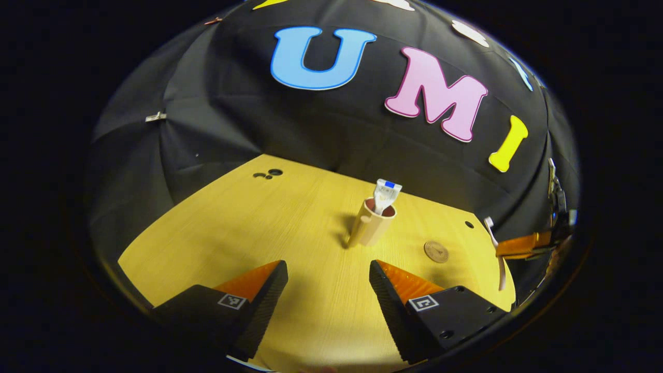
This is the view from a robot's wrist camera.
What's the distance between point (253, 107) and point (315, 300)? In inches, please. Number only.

26.6

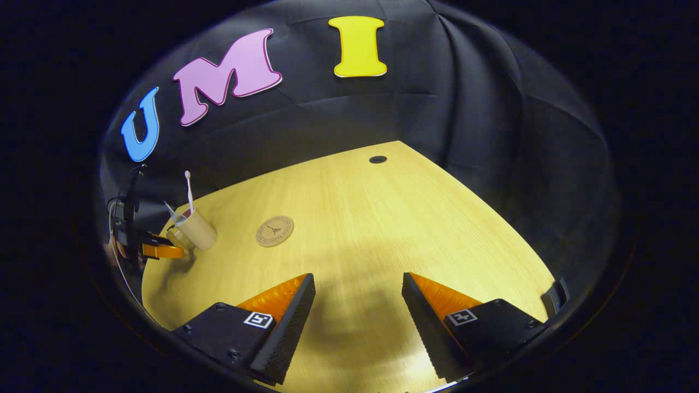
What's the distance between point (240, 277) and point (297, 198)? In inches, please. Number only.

10.0

